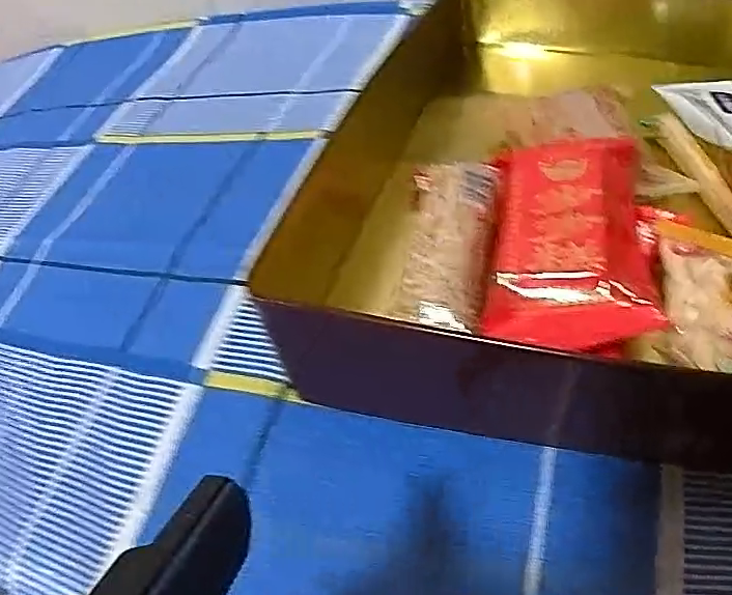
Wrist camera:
1. Depth comparison between the spot at pixel (x=635, y=26) and the spot at pixel (x=455, y=177): which is farther?
The spot at pixel (x=635, y=26)
2. Ranking the spot at pixel (x=575, y=428) and the spot at pixel (x=340, y=430) by distance from the camera, which comes out farther?
The spot at pixel (x=340, y=430)
3. depth check: the spot at pixel (x=306, y=434) vs the spot at pixel (x=374, y=93), which is farther
The spot at pixel (x=374, y=93)
4. Work out how far the spot at pixel (x=653, y=96) is from the camera's viewpoint.
Around 12.6 in
